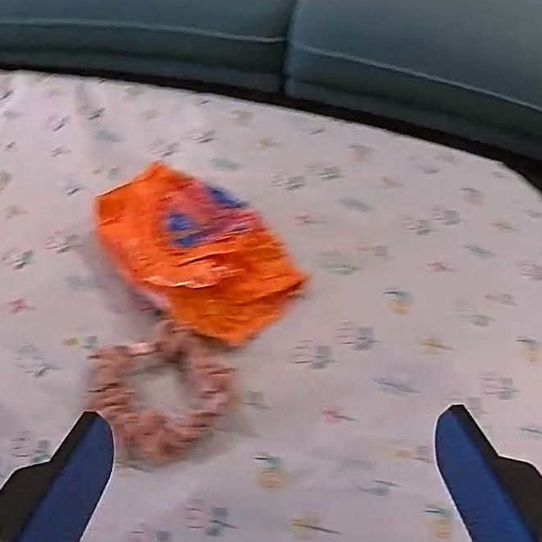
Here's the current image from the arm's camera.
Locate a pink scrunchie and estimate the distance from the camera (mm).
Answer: (159, 396), 259 mm
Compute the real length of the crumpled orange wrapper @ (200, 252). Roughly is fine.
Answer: 128 mm
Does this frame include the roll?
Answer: no
